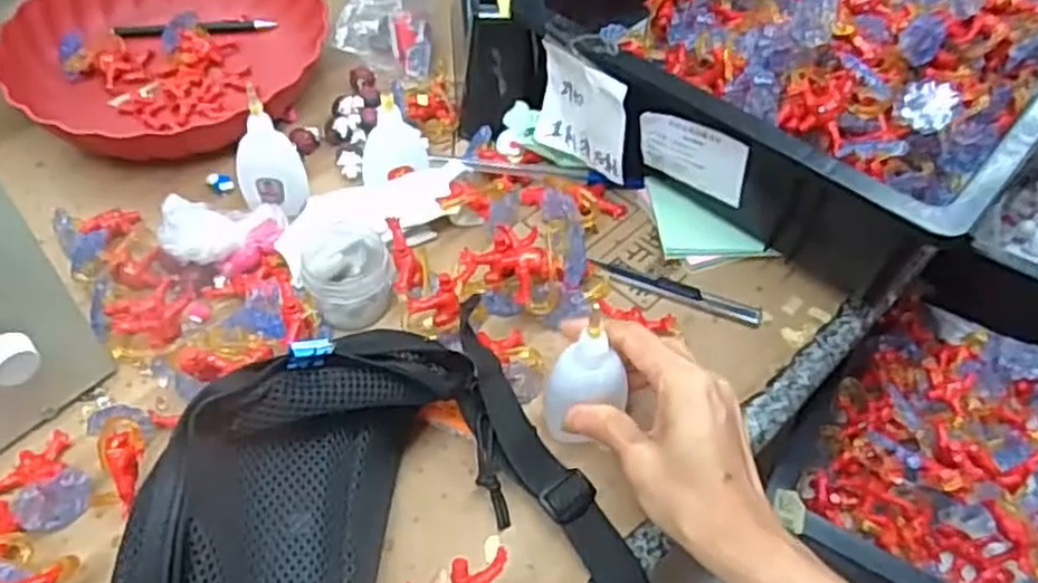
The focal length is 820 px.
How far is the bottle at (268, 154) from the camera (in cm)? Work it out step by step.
Endpoints: (248, 91), (310, 191)
True span ~ 7.8 cm
Span in the image = sqrt((310 - 248)**2 + (191 - 91)**2) = 118 px
Depth = focal length * true span / span in the image = 820 * 7.8 / 118 = 54.2 cm
